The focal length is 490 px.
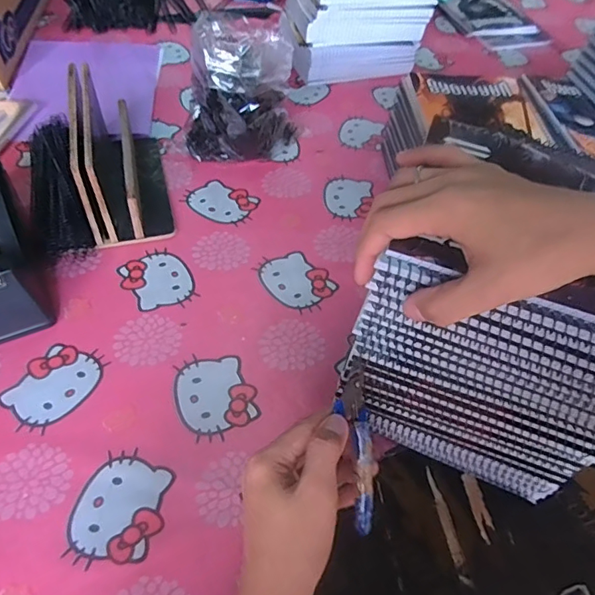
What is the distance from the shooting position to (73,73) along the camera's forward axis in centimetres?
58.9

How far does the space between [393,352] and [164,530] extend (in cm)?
23.5

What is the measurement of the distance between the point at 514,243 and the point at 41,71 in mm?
833

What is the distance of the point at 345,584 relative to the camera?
38.7 centimetres

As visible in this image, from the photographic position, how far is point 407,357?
356mm

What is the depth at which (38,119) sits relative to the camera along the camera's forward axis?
0.700 m

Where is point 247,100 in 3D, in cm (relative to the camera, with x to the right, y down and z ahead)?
(-5.9, -23.5, 58.7)

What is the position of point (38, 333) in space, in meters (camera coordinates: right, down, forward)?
(-0.263, 0.037, 0.496)

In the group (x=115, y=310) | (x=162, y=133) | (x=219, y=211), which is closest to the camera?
(x=115, y=310)

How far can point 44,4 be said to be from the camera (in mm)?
952

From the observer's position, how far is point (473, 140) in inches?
14.12

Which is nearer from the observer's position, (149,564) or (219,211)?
(149,564)

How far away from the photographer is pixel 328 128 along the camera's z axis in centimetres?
76.6

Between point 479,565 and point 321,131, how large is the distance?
608 millimetres

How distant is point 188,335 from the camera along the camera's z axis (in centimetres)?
51.4

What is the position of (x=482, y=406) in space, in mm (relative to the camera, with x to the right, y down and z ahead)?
(139, 82, 368)

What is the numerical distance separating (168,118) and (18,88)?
0.821 ft

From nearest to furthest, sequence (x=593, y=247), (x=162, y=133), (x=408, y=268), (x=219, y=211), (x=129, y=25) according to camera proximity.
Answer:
(x=593, y=247)
(x=408, y=268)
(x=219, y=211)
(x=162, y=133)
(x=129, y=25)

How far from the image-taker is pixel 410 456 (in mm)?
452

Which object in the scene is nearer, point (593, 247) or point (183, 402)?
point (593, 247)

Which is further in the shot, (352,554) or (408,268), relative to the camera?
(352,554)

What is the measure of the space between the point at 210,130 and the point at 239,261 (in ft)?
0.646

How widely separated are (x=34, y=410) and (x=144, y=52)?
676 mm
